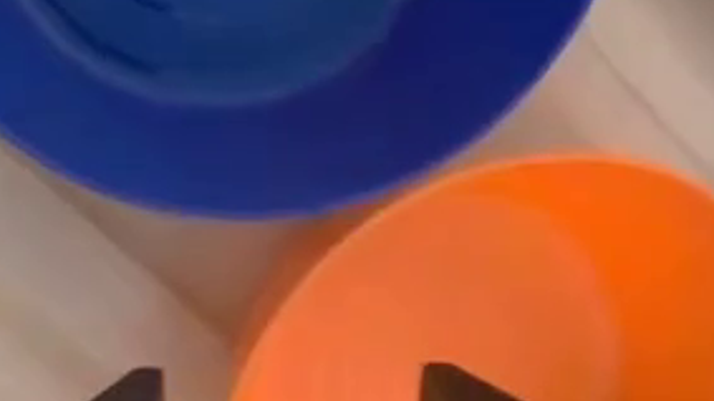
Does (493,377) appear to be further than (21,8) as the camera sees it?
Yes

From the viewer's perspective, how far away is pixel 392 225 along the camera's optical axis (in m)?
0.190

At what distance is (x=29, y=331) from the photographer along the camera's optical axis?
0.548ft

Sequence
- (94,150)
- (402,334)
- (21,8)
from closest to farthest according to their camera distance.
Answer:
1. (94,150)
2. (21,8)
3. (402,334)

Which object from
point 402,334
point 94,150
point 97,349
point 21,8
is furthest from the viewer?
point 402,334

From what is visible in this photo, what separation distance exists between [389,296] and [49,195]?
81 millimetres

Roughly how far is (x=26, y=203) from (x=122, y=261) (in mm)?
24

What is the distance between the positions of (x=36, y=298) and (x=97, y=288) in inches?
0.52

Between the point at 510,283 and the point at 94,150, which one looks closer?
the point at 94,150

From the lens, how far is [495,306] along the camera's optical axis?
0.669 feet

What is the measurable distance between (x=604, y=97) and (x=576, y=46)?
14 mm

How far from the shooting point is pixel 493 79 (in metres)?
0.145

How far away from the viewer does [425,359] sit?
200 millimetres

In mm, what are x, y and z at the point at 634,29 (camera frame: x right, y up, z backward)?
(61, 38, -201)

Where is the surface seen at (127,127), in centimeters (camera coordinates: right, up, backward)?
(-4.2, 1.3, -14.6)

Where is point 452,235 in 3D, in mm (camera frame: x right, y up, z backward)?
(21, -9, -196)

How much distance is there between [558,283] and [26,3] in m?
0.137

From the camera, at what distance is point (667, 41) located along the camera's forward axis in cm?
20.5

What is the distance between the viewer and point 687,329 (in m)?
0.195

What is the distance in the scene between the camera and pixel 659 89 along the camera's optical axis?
0.678 ft

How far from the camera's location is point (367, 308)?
0.193m

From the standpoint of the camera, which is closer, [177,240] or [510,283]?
[177,240]

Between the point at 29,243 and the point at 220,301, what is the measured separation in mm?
44
